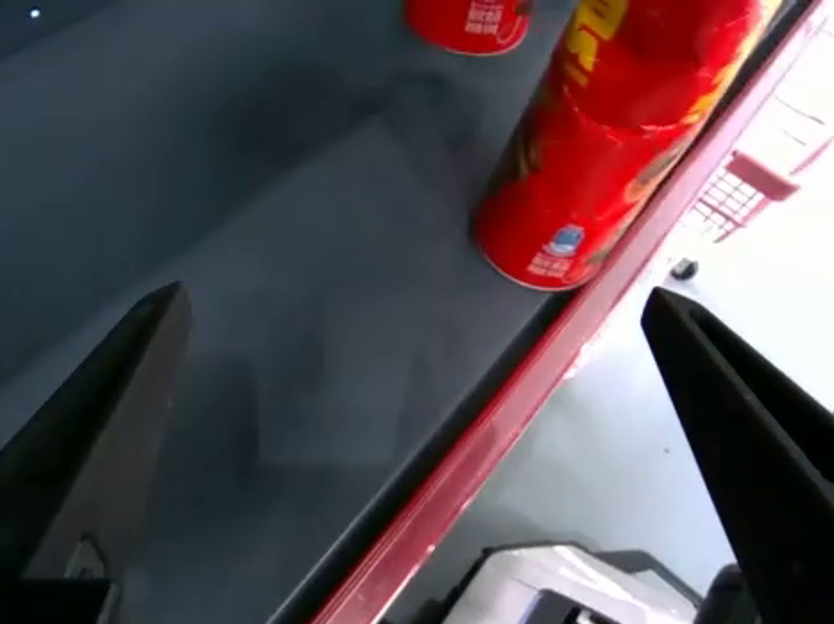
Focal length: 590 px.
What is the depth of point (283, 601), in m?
0.20
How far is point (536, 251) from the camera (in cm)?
25.3
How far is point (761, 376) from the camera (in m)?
0.10
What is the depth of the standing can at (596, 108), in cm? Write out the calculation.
True size ≈ 5.5 cm
Edges: (546, 76), (677, 160)
Size in pixels = √((677 - 546)² + (160 - 76)²) = 156 px
Depth = focal length × true size / size in pixels = 590 × 5.5 / 156 = 20.8 cm
